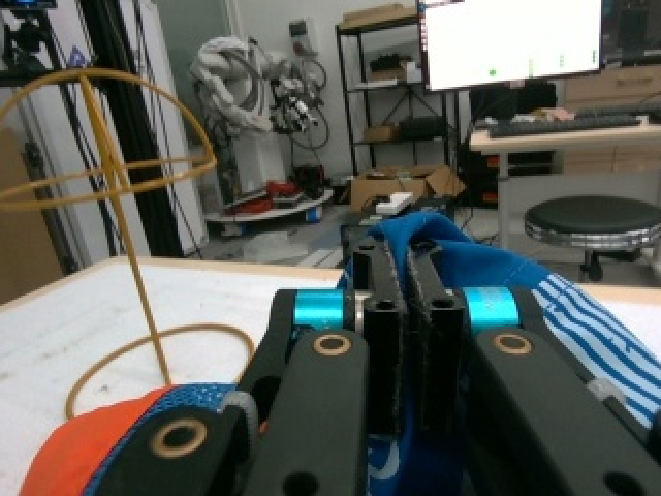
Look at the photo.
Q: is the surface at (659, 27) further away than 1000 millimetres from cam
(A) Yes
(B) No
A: A
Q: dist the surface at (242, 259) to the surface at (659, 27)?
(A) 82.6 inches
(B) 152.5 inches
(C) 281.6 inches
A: A
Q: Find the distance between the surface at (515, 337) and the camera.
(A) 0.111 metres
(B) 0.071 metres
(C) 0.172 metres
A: B
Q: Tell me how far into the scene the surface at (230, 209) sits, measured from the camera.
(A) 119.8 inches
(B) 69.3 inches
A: A
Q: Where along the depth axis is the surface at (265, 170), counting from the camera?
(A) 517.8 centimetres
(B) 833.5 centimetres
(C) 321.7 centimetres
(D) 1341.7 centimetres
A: C
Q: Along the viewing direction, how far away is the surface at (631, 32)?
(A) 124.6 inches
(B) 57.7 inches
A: B
